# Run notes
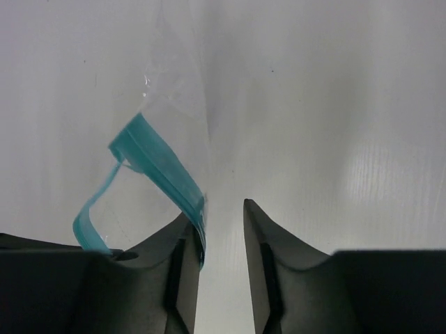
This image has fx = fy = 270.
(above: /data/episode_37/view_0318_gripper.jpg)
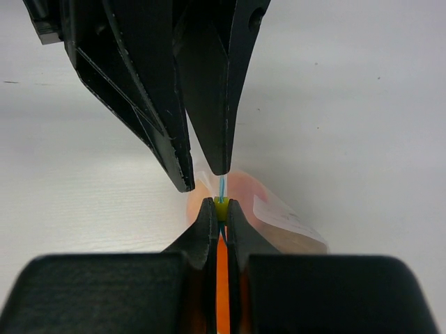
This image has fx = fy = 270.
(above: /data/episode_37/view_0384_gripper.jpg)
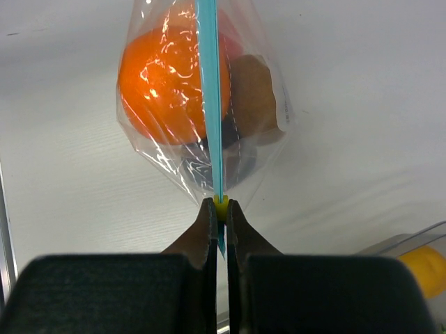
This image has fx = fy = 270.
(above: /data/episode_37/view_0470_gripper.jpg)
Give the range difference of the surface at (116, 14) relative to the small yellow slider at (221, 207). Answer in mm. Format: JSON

{"answer_mm": 225}

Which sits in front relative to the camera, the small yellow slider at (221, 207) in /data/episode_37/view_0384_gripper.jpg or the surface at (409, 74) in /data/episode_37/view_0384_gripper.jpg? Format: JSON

{"answer": "small yellow slider at (221, 207) in /data/episode_37/view_0384_gripper.jpg"}

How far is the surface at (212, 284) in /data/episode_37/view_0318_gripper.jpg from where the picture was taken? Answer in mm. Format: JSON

{"answer_mm": 309}

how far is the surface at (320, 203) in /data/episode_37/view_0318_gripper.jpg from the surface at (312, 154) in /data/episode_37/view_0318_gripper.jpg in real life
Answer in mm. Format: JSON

{"answer_mm": 47}

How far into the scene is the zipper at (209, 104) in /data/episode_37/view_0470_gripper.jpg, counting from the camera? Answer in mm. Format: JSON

{"answer_mm": 134}

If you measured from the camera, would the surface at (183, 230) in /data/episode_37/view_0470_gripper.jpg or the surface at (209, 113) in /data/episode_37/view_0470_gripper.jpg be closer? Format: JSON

{"answer": "surface at (209, 113) in /data/episode_37/view_0470_gripper.jpg"}

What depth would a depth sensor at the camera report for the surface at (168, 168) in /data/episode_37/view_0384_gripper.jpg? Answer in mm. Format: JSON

{"answer_mm": 134}

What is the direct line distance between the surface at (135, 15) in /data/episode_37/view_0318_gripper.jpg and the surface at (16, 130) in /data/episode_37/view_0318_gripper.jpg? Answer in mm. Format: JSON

{"answer_mm": 270}

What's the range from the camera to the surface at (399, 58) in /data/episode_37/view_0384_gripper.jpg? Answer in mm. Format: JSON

{"answer_mm": 384}

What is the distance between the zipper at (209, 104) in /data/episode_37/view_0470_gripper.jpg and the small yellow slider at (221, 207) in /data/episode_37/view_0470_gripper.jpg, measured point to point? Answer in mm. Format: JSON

{"answer_mm": 50}

